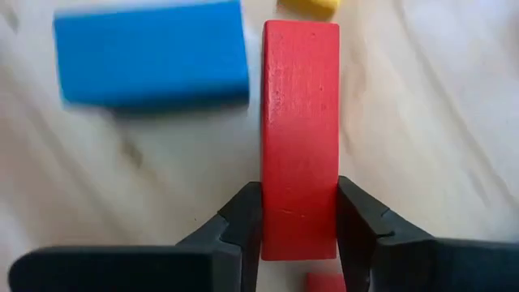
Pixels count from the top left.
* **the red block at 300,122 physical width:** 27 millimeters
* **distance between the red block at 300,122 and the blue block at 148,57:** 55 millimeters
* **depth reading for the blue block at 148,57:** 84 millimeters
